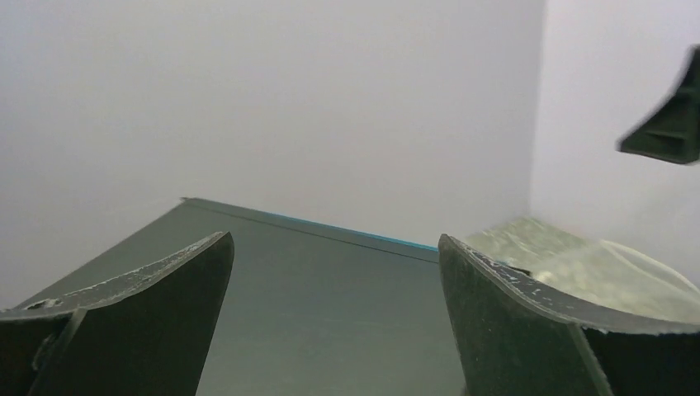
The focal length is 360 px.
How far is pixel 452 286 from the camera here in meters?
0.13

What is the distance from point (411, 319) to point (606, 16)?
81.3 cm

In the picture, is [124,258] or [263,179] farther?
[263,179]

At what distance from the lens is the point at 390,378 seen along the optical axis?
0.760 ft

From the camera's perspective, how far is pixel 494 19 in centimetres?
79.0

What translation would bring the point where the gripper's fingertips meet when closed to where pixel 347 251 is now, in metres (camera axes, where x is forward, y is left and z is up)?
(0.203, -0.004, -0.033)

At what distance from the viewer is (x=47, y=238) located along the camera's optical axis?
568 mm

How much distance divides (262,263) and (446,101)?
610 millimetres

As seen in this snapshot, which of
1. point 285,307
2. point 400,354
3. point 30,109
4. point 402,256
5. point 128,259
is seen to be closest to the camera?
point 400,354

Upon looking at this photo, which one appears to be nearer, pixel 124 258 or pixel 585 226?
pixel 124 258

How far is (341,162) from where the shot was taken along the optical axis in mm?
744

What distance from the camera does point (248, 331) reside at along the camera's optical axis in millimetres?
289

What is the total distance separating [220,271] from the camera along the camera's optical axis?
0.14m

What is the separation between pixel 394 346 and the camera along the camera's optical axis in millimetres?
251

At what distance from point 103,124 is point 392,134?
52.8cm

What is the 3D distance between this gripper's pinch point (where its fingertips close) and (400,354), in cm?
13.7

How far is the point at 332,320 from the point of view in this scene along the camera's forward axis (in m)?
0.28

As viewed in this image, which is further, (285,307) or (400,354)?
(285,307)

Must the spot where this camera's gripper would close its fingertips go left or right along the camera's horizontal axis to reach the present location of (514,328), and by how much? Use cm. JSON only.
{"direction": "right", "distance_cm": 4.4}

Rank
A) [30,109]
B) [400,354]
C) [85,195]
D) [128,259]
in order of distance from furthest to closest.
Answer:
[85,195] > [30,109] > [128,259] > [400,354]

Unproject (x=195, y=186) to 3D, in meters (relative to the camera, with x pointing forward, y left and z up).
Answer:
(0.639, 0.277, 0.024)

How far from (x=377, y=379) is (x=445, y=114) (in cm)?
69.1

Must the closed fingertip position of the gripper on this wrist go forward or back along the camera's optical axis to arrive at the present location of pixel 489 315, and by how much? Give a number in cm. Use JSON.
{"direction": "back", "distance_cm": 5.4}

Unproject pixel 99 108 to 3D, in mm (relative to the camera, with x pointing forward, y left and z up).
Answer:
(543, 385, 142)

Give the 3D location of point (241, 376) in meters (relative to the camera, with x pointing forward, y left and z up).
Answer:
(0.253, 0.077, -0.126)

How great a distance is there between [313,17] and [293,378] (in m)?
0.59

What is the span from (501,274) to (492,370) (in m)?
0.03
